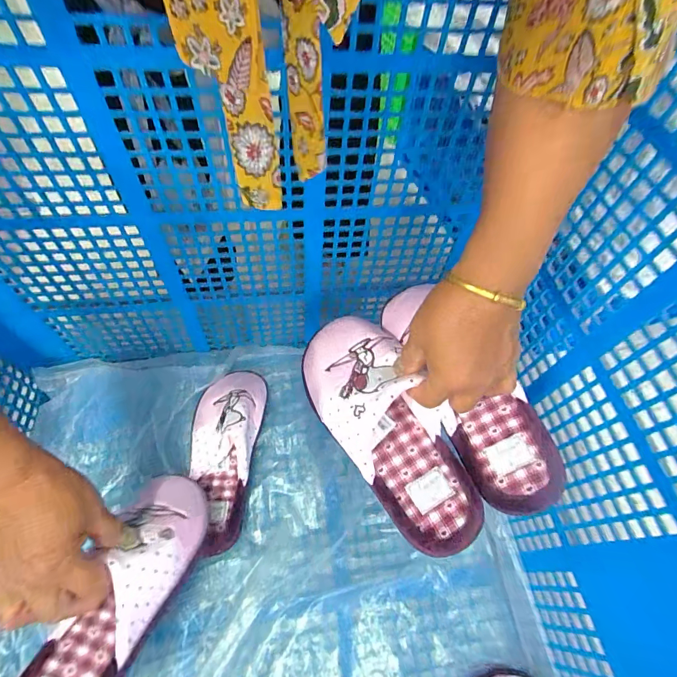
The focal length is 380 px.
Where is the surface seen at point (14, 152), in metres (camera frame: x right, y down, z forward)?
(-0.271, -0.156, 0.317)

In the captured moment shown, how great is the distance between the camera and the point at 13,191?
344mm

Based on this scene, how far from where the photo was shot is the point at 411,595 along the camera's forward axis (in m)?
0.467

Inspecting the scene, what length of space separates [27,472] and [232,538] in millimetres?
254

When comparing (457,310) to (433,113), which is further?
(433,113)

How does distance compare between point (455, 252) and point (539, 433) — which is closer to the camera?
point (539, 433)

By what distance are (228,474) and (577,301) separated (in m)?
0.449

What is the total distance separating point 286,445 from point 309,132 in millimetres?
430

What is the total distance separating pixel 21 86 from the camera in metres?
0.277

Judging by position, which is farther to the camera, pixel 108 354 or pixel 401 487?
pixel 108 354

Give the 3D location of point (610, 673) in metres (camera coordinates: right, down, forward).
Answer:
(0.246, 0.304, 0.343)

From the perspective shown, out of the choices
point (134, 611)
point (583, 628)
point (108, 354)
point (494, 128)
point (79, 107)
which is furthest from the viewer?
point (108, 354)

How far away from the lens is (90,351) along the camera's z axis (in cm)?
57.1

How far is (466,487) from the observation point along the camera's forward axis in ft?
1.067

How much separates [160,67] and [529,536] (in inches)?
22.86

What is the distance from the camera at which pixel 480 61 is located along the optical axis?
30.2 cm

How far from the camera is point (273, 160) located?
0.228 metres

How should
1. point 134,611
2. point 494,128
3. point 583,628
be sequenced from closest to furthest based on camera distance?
point 494,128 < point 134,611 < point 583,628

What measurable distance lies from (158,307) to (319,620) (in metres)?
0.437

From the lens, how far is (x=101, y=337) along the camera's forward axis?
54.3 cm

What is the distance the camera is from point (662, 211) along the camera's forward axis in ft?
0.873

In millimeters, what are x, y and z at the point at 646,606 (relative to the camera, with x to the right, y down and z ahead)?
(250, 217, 306)

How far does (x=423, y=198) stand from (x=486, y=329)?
19.5cm
